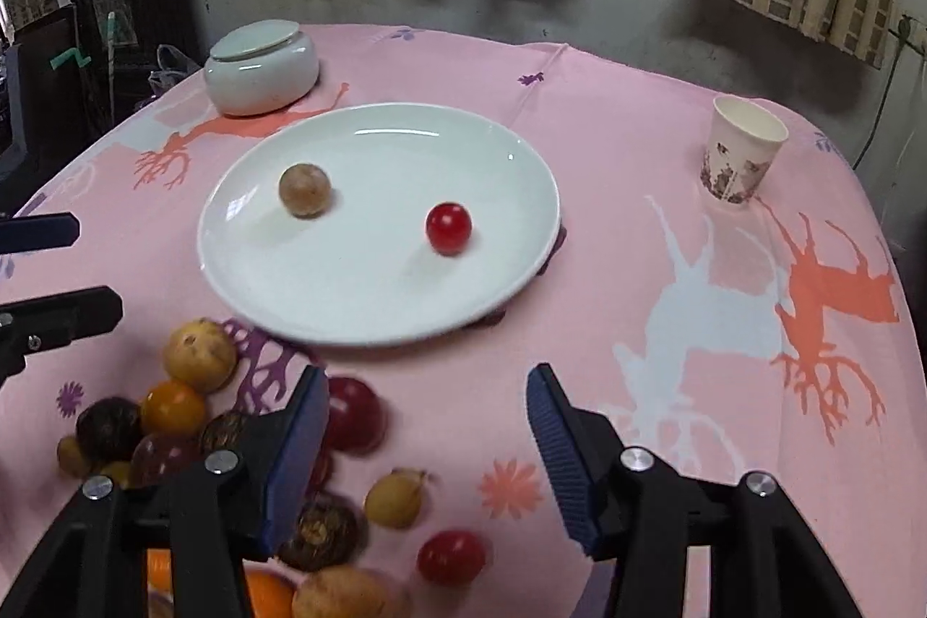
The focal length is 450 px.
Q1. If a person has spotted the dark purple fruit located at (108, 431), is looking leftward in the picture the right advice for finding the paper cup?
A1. No

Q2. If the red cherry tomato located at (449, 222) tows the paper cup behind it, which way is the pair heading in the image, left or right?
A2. Left

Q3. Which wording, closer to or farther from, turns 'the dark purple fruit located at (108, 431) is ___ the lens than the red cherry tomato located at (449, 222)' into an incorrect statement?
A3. Farther from

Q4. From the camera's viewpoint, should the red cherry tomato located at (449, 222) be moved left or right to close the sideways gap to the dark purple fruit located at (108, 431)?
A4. Left

